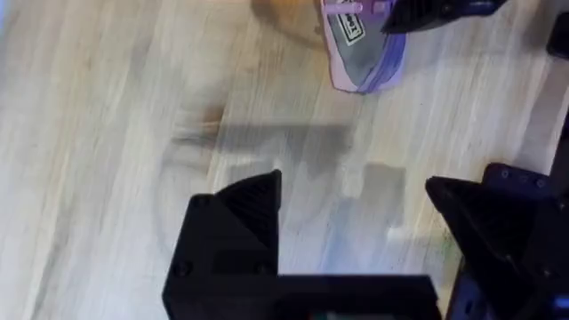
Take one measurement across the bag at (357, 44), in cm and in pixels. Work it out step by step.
Actual size ≈ 7.3 cm
Edges: (328, 49), (404, 37)
Size in pixels = √((404 − 328)² + (49 − 37)²) = 77 px
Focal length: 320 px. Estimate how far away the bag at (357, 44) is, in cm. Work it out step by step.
Depth = focal length × actual size ÷ size in pixels = 320 × 7.3 ÷ 77 = 30.3 cm
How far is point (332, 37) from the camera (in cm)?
32.1
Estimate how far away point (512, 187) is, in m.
0.346
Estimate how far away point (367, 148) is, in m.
0.346
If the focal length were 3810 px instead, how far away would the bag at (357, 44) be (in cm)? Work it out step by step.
Depth = focal length × actual size ÷ size in pixels = 3810 × 7.3 ÷ 77 = 361.2 cm
